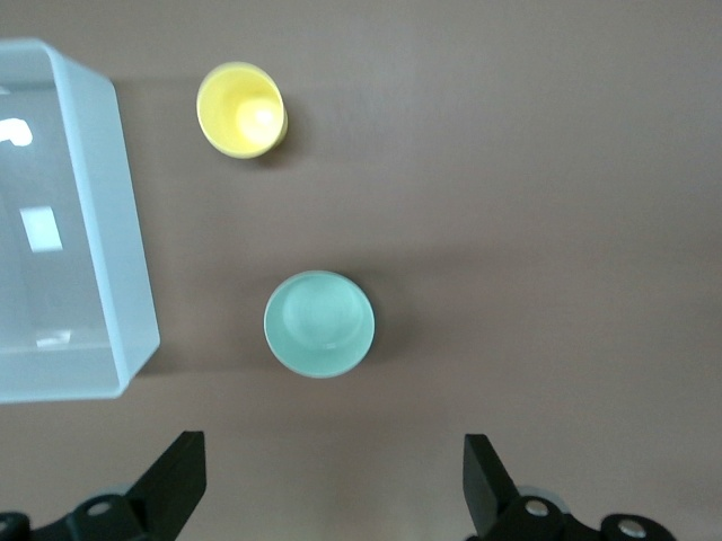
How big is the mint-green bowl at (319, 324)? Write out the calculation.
Real size ≈ 12.4 cm
Edge pixels: (264, 324), (373, 324)
Size in pixels = 373 − 264 = 109 px
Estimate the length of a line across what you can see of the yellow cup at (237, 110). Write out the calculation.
Real size ≈ 8.2 cm
Edge pixels: (202, 129), (277, 91)
Size in pixels = √((277 − 202)² + (129 − 91)²) = 84 px
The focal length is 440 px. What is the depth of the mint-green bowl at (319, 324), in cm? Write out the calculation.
Depth = focal length × real size ÷ size in pixels = 440 × 12.4 ÷ 109 = 50.1 cm
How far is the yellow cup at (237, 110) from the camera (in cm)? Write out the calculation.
Depth = focal length × real size ÷ size in pixels = 440 × 8.2 ÷ 84 = 43.0 cm
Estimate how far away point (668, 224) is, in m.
0.49
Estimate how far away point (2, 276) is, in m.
0.50
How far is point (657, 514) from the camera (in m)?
0.60
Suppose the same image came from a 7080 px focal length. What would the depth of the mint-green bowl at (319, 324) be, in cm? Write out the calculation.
Depth = focal length × real size ÷ size in pixels = 7080 × 12.4 ÷ 109 = 805.4 cm
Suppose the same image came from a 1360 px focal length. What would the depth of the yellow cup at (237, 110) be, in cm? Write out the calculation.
Depth = focal length × real size ÷ size in pixels = 1360 × 8.2 ÷ 84 = 132.8 cm
